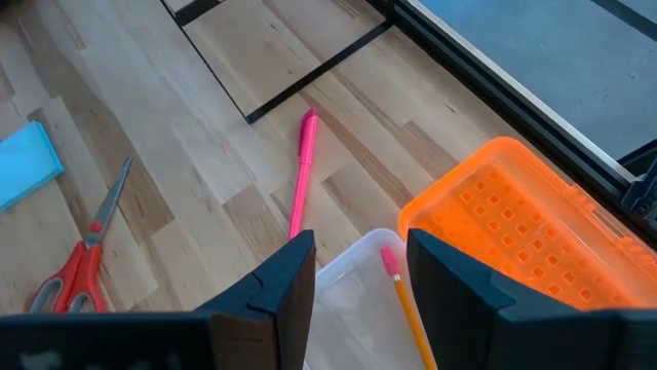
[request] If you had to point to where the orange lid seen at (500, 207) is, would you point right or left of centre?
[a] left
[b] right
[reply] b
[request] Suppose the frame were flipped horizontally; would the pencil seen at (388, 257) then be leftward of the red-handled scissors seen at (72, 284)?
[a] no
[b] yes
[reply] b
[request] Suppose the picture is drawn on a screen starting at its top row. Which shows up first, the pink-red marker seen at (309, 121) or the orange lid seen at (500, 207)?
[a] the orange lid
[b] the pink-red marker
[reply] b
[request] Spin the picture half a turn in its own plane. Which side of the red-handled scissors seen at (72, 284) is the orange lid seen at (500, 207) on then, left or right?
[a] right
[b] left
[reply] b
